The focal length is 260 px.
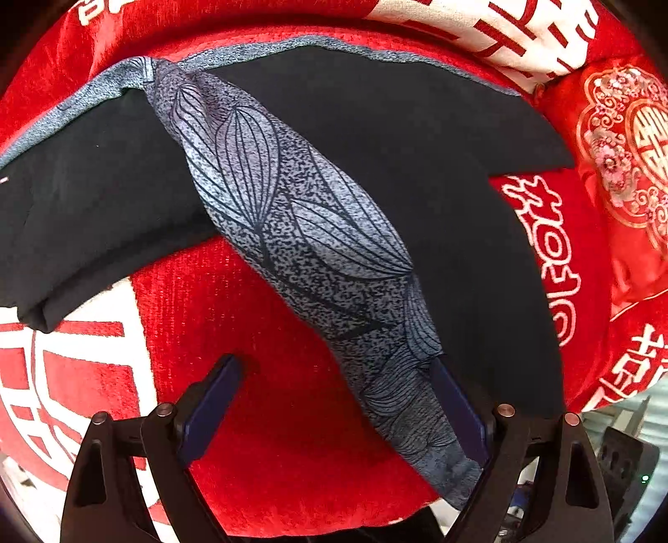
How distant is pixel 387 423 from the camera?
0.421ft

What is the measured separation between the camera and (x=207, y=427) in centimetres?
7.7

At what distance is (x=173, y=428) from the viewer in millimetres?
62

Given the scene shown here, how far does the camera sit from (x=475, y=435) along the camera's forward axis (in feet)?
0.21

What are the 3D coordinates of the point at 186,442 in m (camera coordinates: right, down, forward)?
(-0.045, 0.046, 0.059)

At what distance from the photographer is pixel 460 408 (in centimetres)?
8.0

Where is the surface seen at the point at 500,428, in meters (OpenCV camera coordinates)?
(0.051, 0.043, 0.060)

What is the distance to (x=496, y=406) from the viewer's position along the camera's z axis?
0.226 ft

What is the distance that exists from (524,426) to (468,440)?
0.066 ft

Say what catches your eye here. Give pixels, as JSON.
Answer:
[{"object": "pants", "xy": [376, 138]}, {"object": "red pillow", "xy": [618, 167]}, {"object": "red blanket", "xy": [259, 439]}]

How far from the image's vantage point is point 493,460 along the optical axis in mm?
47

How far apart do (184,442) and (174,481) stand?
2.0 centimetres

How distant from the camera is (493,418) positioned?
0.06m
